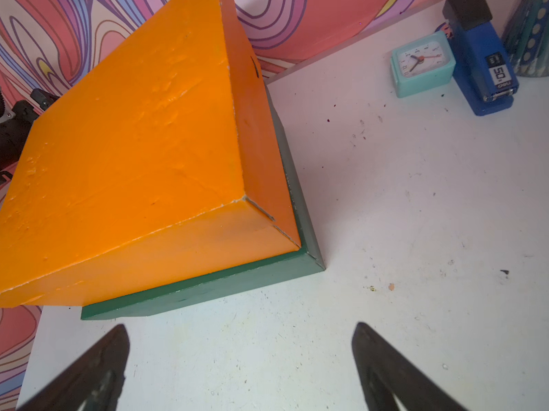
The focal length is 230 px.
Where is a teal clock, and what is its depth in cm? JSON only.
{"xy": [423, 62], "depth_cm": 31.8}
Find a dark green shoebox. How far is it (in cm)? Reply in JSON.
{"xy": [295, 264], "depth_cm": 24.3}
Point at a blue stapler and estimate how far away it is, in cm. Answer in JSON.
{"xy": [485, 77], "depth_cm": 26.7}
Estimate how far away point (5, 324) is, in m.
0.580
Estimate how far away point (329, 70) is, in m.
0.423
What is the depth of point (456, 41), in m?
0.306
